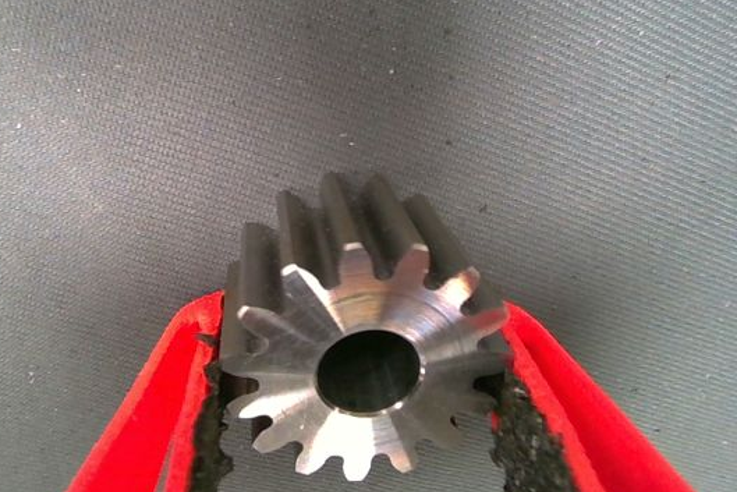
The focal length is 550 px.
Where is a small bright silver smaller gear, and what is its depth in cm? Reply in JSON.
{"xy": [361, 322], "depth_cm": 7.1}
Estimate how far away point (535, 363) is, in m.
0.078
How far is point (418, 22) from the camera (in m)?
0.084
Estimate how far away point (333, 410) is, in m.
0.076
